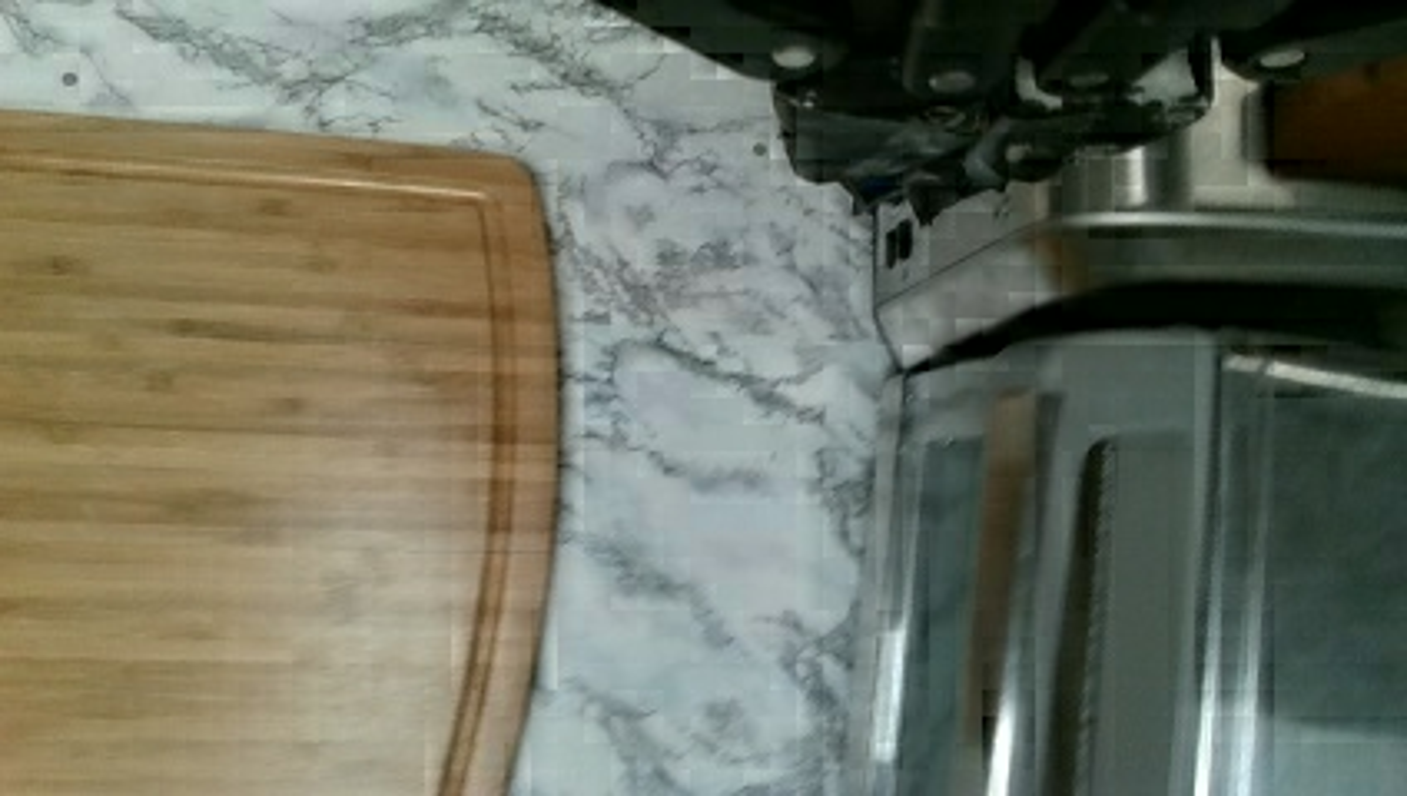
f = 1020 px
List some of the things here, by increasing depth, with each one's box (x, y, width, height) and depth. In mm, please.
silver toaster oven: [846, 76, 561, 720]; 266 mm
wooden cutting board: [0, 113, 557, 683]; 407 mm

